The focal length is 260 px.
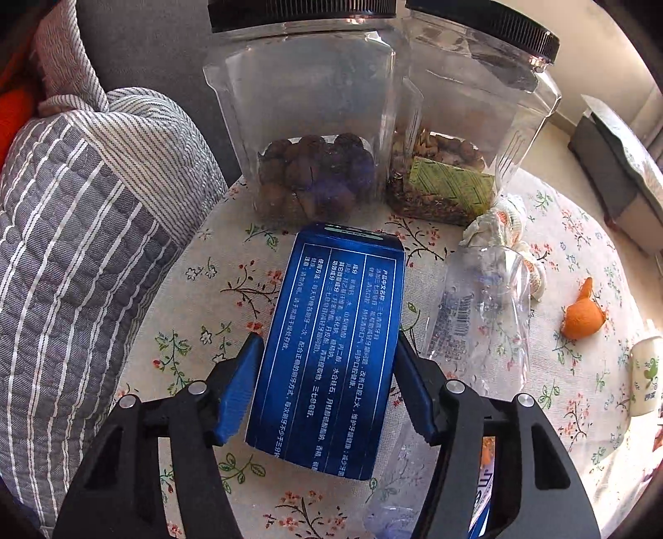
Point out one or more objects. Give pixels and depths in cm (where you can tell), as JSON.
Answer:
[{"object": "crushed clear bottle", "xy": [477, 324]}, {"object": "floral tablecloth", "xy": [207, 286], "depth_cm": 15.7}, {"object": "dark blue carton", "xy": [332, 344], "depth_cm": 10.2}, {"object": "striped cushion", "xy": [75, 232]}]

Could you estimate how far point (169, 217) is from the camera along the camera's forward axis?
15.5cm

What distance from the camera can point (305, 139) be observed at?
0.401ft

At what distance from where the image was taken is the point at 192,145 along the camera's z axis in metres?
0.152

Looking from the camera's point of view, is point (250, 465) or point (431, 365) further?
point (250, 465)

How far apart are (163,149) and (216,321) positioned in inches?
4.64

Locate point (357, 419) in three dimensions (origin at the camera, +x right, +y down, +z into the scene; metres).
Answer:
(0.012, 0.057, 0.089)

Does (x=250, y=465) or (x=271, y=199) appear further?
(x=271, y=199)

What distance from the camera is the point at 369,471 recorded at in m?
0.079

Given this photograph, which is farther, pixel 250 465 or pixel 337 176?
pixel 337 176

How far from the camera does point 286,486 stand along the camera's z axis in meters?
0.105

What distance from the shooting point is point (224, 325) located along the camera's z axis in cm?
14.6

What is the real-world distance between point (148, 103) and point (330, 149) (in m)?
0.126

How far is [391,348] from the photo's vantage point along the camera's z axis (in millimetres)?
101

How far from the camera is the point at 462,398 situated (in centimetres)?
6.7

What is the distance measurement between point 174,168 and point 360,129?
4.87 inches

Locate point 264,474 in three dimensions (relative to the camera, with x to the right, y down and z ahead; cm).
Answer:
(-3.5, 11.2, 10.8)

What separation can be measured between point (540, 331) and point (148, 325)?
27.9 cm
